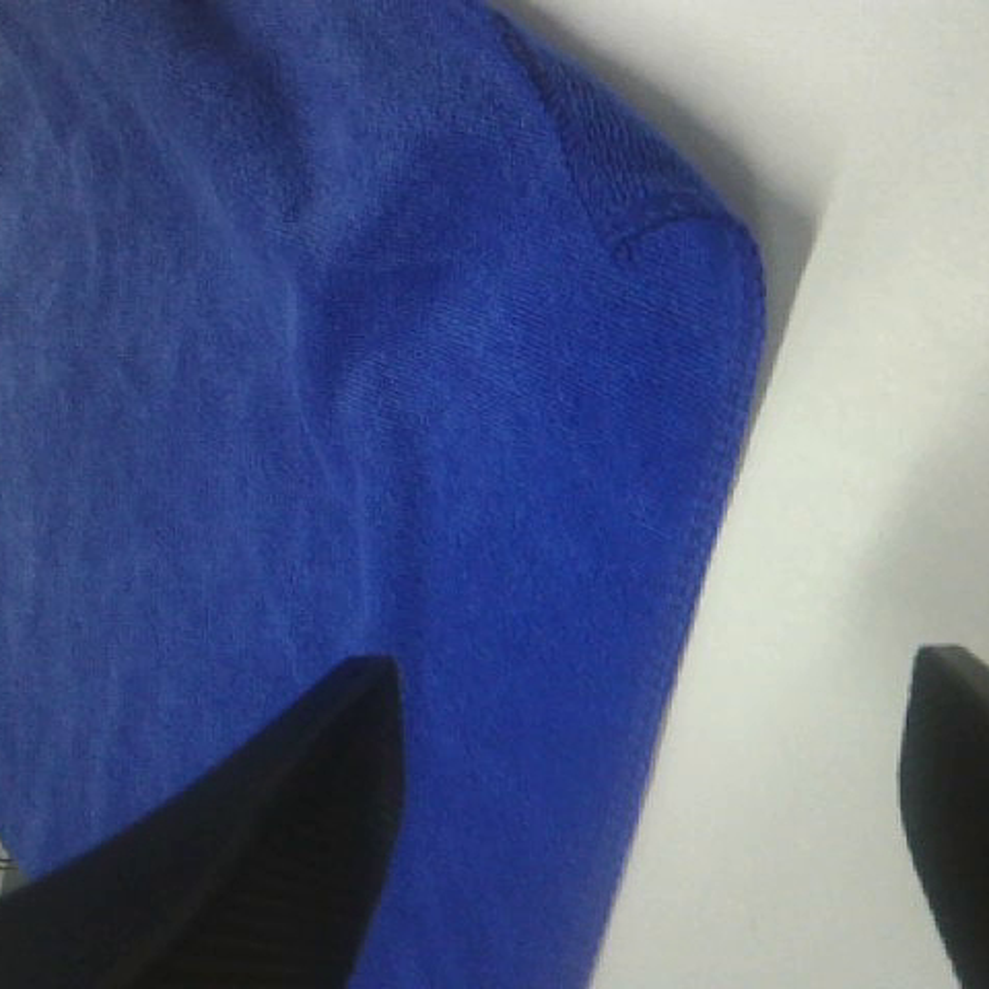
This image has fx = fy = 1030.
the towel at [295, 411] left-right offset: 8.6 cm left
fingertips to the towel at [295, 411] along approach axis: 15.1 cm
